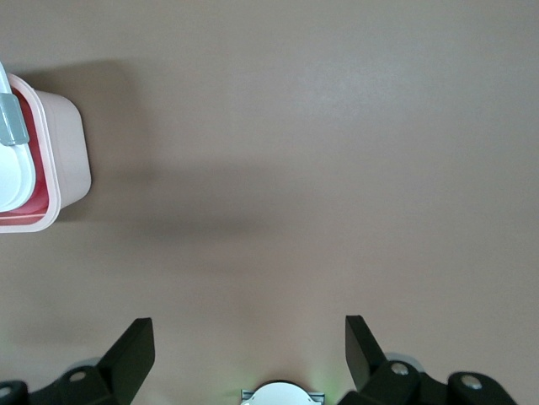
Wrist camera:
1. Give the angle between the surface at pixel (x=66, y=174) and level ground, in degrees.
78
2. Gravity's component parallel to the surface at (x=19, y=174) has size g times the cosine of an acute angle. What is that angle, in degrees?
75
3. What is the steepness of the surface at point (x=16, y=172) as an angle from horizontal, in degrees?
20
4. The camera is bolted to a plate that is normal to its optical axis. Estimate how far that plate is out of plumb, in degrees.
75
